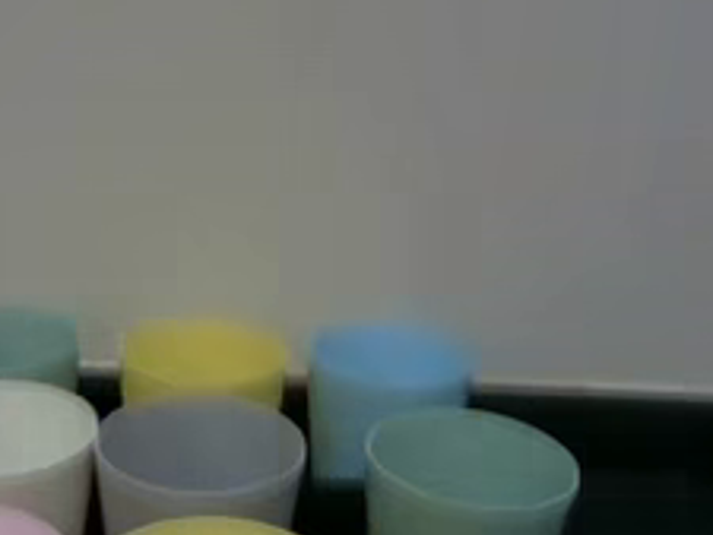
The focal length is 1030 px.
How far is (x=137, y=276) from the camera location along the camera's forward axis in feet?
1.619

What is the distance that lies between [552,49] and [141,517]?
0.951 ft

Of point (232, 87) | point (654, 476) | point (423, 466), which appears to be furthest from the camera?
point (654, 476)

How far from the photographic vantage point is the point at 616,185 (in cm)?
51.5

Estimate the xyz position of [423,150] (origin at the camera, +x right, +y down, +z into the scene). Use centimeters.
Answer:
(3.0, -5.4, 49.3)

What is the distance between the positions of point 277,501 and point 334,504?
7.9 cm

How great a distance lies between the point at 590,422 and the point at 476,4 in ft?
0.704

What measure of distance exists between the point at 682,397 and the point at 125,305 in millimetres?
293

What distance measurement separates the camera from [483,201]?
50.5cm

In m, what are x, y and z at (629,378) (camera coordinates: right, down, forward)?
(0.140, 0.059, 0.547)

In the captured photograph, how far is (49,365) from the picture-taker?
42.1 centimetres

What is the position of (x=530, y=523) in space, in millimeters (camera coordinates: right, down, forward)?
(59, 88, 350)

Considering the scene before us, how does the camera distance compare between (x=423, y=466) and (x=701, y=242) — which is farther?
(x=701, y=242)

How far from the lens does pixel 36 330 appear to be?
18.20 inches

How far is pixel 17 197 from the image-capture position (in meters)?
0.480

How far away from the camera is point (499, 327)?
1.727ft

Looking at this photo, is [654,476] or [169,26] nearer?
[169,26]

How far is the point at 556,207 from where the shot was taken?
1.681ft

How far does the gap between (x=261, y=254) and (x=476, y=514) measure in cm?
19.4

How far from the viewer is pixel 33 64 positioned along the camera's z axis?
46.4 cm

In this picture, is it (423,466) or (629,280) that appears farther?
(629,280)

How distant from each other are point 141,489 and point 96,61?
0.221 metres

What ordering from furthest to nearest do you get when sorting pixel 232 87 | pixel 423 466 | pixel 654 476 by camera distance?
pixel 654 476 > pixel 232 87 > pixel 423 466
